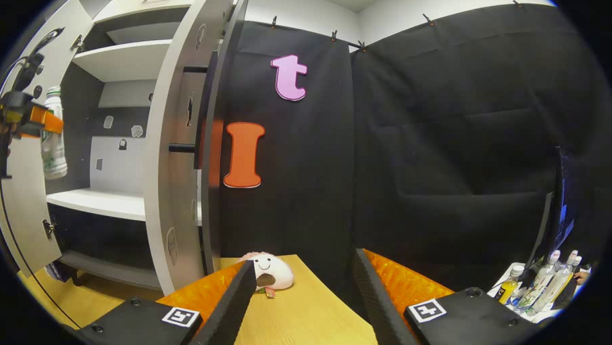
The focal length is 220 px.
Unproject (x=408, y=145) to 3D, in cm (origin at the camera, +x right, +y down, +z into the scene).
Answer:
(47.3, -13.9, 90.7)

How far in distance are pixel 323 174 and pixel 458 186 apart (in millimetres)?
628

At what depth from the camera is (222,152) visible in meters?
0.853

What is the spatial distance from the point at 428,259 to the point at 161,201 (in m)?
1.004

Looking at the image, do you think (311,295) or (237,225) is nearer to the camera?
(311,295)

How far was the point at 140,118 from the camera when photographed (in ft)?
1.841

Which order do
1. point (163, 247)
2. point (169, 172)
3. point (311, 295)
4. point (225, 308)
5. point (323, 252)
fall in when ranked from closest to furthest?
point (225, 308) → point (163, 247) → point (169, 172) → point (311, 295) → point (323, 252)

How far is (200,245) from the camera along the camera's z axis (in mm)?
417

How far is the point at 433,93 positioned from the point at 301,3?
130.6 cm

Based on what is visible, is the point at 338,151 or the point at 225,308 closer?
the point at 225,308

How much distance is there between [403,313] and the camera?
2.70 inches

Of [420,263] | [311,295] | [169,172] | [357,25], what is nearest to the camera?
[169,172]

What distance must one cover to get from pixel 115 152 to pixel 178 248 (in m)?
0.615

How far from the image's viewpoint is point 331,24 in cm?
128.5

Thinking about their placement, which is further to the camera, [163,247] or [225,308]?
[163,247]

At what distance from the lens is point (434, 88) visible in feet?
2.516

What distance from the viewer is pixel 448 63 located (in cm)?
68.6

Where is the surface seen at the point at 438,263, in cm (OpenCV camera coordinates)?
(58.4, 45.4, 73.6)

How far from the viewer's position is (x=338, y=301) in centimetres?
61.5

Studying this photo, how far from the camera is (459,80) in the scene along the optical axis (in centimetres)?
66.2

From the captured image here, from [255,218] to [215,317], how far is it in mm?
890

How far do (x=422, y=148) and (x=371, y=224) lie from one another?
502 millimetres

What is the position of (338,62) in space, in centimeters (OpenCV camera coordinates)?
(19.5, -71.1, 107.8)
